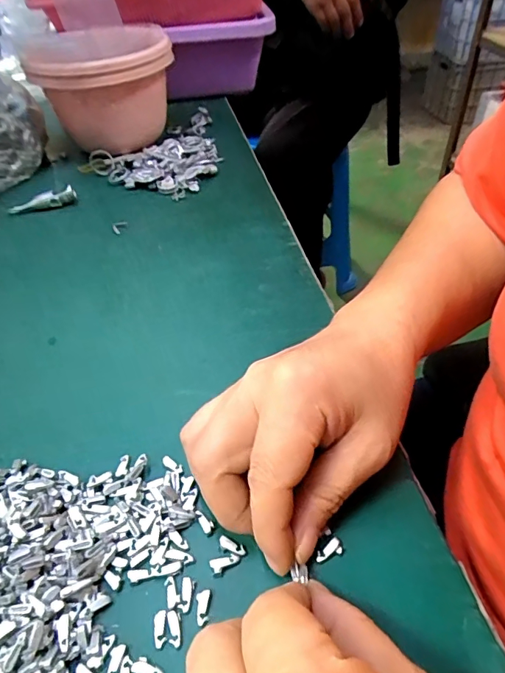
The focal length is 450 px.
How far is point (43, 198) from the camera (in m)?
0.43
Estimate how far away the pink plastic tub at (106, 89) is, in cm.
49.7
